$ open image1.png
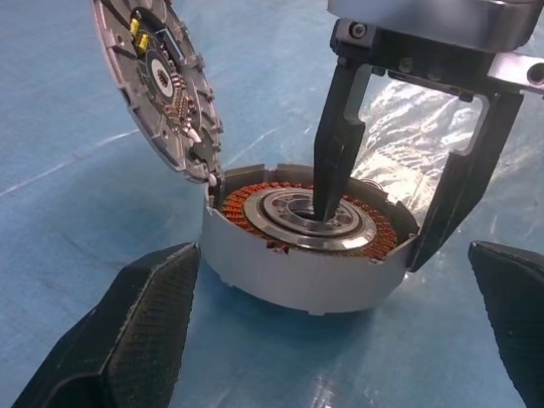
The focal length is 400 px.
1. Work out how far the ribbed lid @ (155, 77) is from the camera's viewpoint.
around 0.152 meters
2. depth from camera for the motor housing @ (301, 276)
around 0.141 meters
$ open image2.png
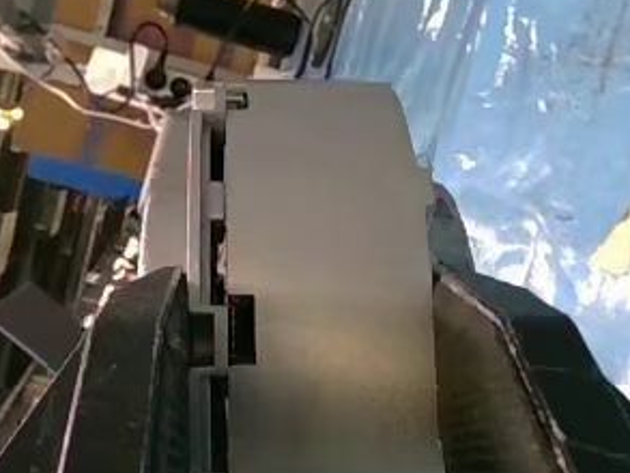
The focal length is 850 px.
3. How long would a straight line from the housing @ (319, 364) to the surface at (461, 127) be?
around 0.414 meters
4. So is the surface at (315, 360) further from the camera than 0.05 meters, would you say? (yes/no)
yes
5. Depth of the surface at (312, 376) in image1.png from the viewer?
around 0.142 meters
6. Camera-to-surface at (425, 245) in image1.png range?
around 0.150 meters
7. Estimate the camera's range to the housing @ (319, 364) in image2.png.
around 0.092 meters
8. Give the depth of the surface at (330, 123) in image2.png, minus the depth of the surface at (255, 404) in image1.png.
-0.026 meters
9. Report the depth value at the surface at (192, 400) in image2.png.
around 0.092 meters
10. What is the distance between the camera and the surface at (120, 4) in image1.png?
around 0.136 meters
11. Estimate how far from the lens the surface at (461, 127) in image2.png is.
around 0.492 meters
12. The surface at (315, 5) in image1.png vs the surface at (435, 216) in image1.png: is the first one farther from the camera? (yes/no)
yes
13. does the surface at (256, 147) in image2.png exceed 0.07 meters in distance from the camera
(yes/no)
yes
